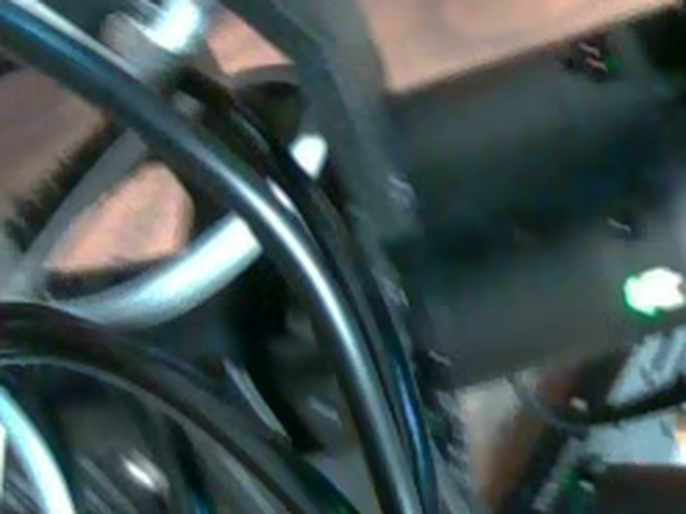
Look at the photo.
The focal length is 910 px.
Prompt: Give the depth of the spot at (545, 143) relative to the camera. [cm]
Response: 14.1 cm

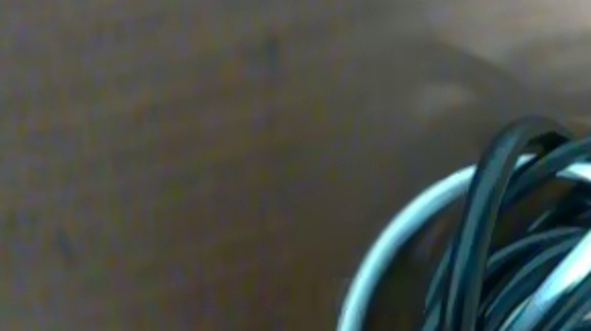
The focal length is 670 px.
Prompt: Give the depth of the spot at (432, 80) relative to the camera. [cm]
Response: 9.7 cm

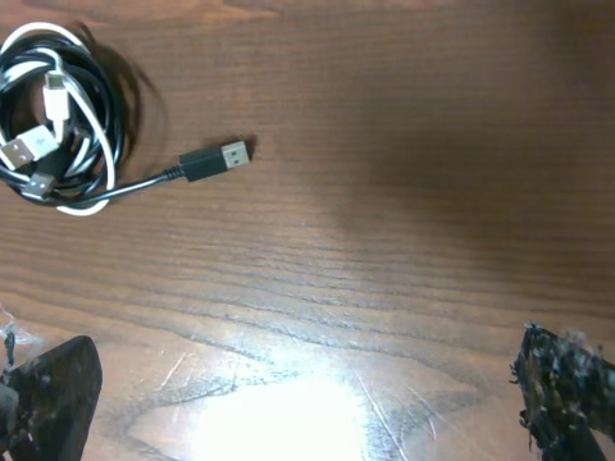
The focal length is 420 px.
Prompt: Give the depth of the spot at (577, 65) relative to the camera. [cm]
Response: 18.5 cm

